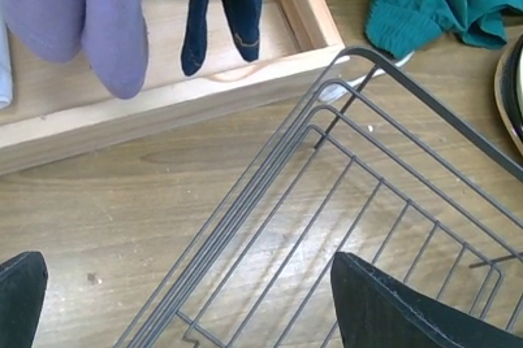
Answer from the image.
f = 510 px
* **the rack at [63, 116] depth (from camera):** 356 mm
* **the rack at [63, 116] left-right relation to gripper:** left
